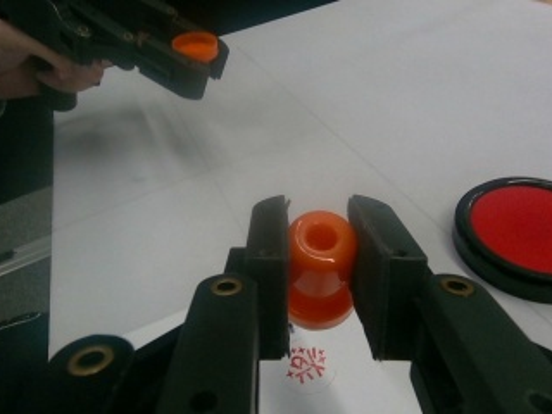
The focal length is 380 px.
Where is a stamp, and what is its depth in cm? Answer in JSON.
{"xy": [319, 266], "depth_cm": 8.1}
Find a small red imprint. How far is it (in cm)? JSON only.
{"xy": [307, 364], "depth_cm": 15.4}
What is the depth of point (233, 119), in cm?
30.4
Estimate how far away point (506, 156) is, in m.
0.229
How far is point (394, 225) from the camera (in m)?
0.078
